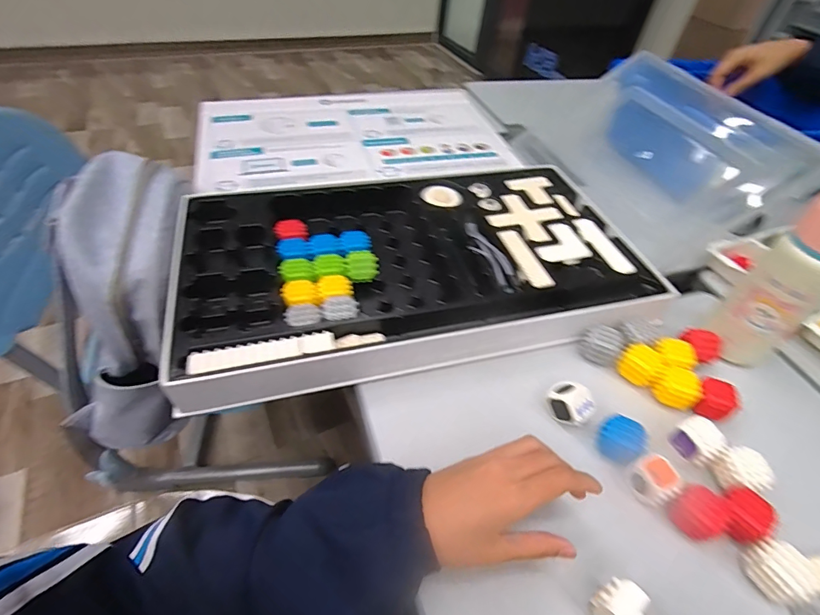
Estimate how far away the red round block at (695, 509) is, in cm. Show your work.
Opposite edges: (667, 512), (731, 512)
True size ≈ 5.4 cm
Size in the image = 731 - 667 = 64 px
Focal length ≈ 430 px
Depth = focal length × true size / size in the image = 430 × 5.4 / 64 = 36.3 cm
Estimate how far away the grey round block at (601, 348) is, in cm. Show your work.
Opposite edges: (581, 334), (620, 354)
True size ≈ 4.8 cm
Size in the image = √((620 - 581)² + (354 - 334)²) = 44 px
Depth = focal length × true size / size in the image = 430 × 4.8 / 44 = 46.9 cm
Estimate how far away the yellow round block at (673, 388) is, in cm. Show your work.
Opposite edges: (650, 389), (702, 389)
True size ≈ 5.4 cm
Size in the image = 702 - 650 = 52 px
Depth = focal length × true size / size in the image = 430 × 5.4 / 52 = 44.7 cm
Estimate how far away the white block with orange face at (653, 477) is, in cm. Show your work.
Opposite edges: (638, 460), (669, 500)
True size ≈ 4.5 cm
Size in the image = √((669 - 638)² + (500 - 460)²) = 51 px
Depth = focal length × true size / size in the image = 430 × 4.5 / 51 = 37.9 cm
